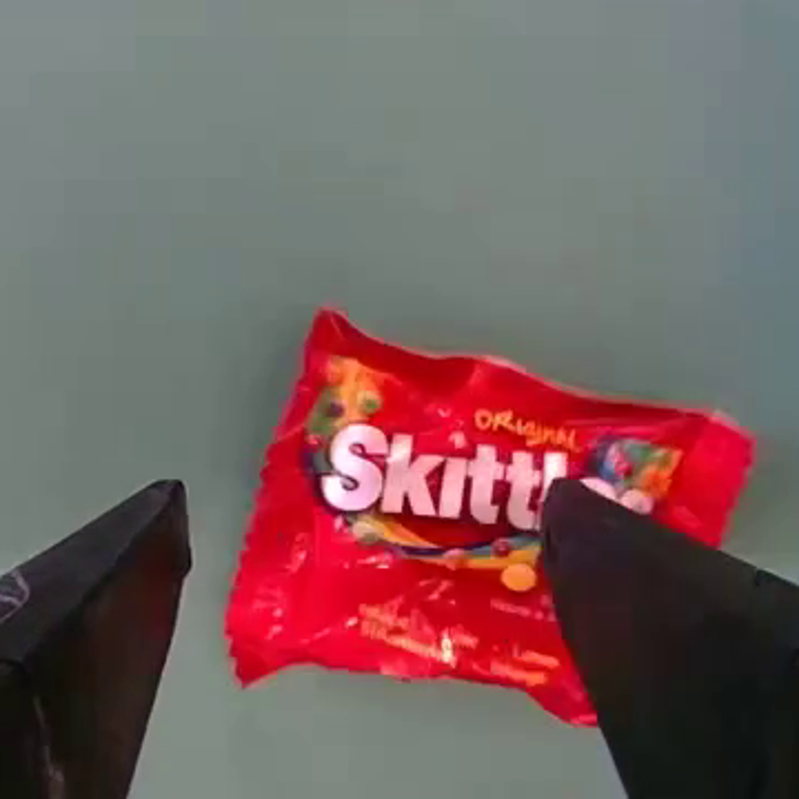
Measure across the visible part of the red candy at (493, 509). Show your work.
Real span ≈ 5.7 cm
Edge pixels: (449, 676), (530, 376)
Span in the image = √((530 − 449)² + (676 − 376)²) = 311 px
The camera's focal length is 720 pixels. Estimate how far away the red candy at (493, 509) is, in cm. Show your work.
Depth = focal length × real span / span in the image = 720 × 5.7 / 311 = 13.2 cm
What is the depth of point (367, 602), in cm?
13.1
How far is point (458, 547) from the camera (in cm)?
13.2
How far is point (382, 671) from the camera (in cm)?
13.2
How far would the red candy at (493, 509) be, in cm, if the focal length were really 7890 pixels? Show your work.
Depth = focal length × real span / span in the image = 7890 × 5.7 / 311 = 144.6 cm
